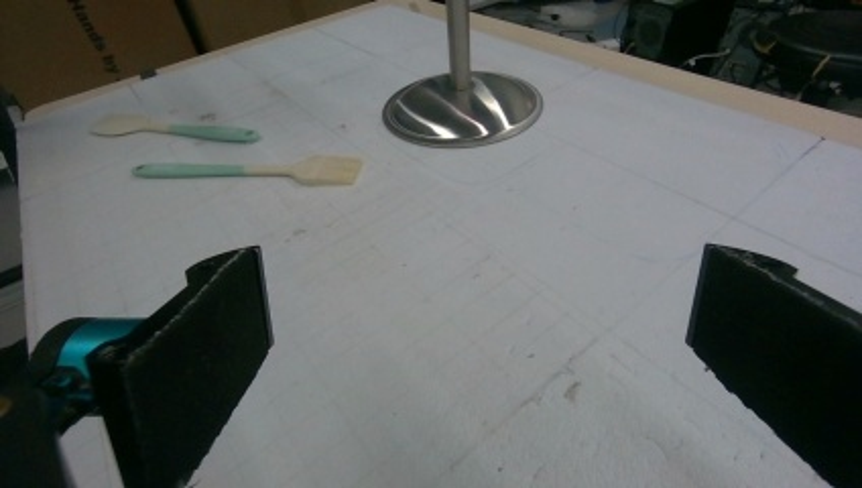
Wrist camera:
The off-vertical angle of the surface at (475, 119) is 83 deg.
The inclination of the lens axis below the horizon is 43 deg.
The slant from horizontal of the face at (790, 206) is 0 deg.
